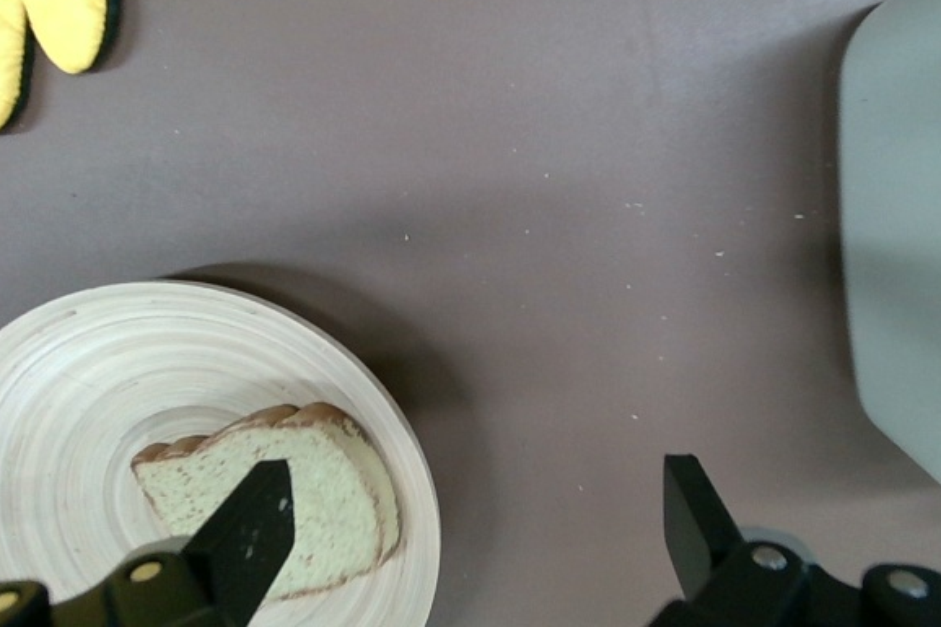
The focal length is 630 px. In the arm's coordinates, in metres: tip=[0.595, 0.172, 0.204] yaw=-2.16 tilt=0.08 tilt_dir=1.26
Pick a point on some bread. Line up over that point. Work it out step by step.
Bread: at (347, 517)
Spot straight below the gripper: (525, 291)
Error right in the image: about -0.102 m
Error up in the image: about -0.125 m
Image right, in the arm's axes = (cos(yaw), sin(yaw)) = (cos(-2.16), sin(-2.16)) = (-0.556, -0.831)
Image up, in the arm's axes = (-sin(yaw), cos(yaw)) = (0.831, -0.556)
Move = error right * image right + error up * image up = -0.102 * (-0.556, -0.831) + (-0.125) * (0.831, -0.556) = (-0.047, 0.154) m
Goal = tip + move = (0.595, 0.172) + (-0.047, 0.154) = (0.548, 0.326) m
Length of the move = sqrt((-0.047)^2 + 0.154^2) = 0.161 m
Lined up before moving (within 0.02 m)? 0.161 >= 0.02, so no
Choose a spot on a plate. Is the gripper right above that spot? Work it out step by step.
Plate: at (109, 370)
Spot straight below the gripper: (525, 291)
Error right in the image: about -0.244 m
Error up in the image: about -0.042 m
Image right, in the arm's axes = (cos(yaw), sin(yaw)) = (cos(-2.16), sin(-2.16)) = (-0.556, -0.831)
Image up, in the arm's axes = (-sin(yaw), cos(yaw)) = (0.831, -0.556)
Move = error right * image right + error up * image up = -0.244 * (-0.556, -0.831) + (-0.042) * (0.831, -0.556) = (0.101, 0.226) m
Goal = tip + move = (0.595, 0.172) + (0.101, 0.226) = (0.696, 0.398) m
Length of the move = sqrt(0.101^2 + 0.226^2) = 0.248 m
Lined up (within 0.02 m)? 0.248 >= 0.02, so no
